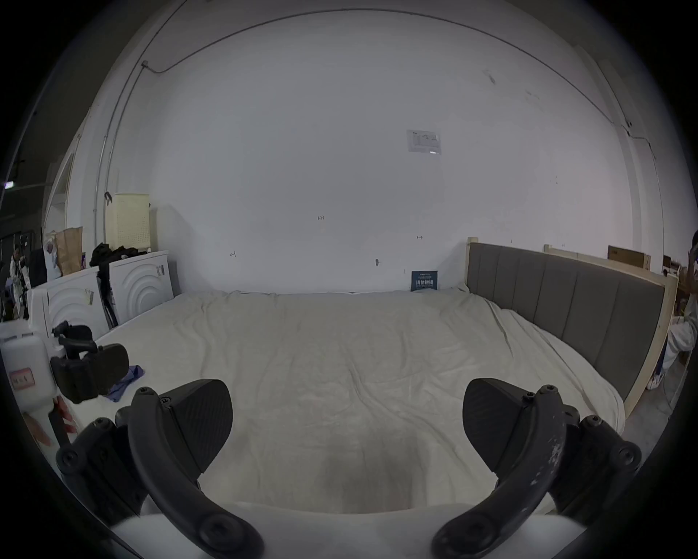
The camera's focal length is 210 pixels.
Is it the surface at (195, 347) or the surface at (462, 239) that's closer to the camera? Tell me briefly.
Answer:
The surface at (195, 347), I think.
How far off is the surface at (392, 185) from whoever took this picture (mm)? Answer in a sentence.
Answer:
I'd estimate 1168 millimeters.
Quick sanity check: the surface at (201, 303) more than 2000 millimeters out from the camera?
Answer:
No
Depth estimate for the surface at (411, 381), please. I need it in mm. Answer in a sentence.
Answer:
I'd estimate 454 millimeters.
What's the 3D distance the surface at (387, 177) to the surface at (387, 173) (mm)? Answer in a sentence.
Answer:
They're about 27 millimeters apart.
